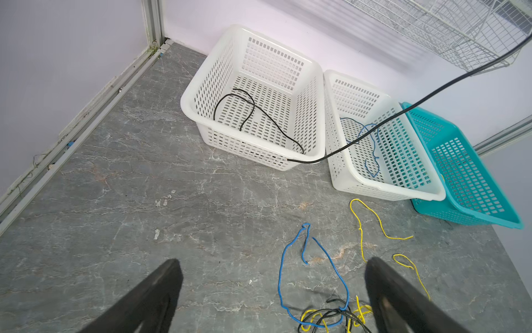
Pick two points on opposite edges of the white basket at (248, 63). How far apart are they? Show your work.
Real span ~ 26.5 cm
Edge pixels: (195, 74), (324, 124)
Span in pixels = sqrt((324 - 195)**2 + (124 - 74)**2) = 138 px
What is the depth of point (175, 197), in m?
0.32
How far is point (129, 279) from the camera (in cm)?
25.3
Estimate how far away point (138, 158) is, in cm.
33.5
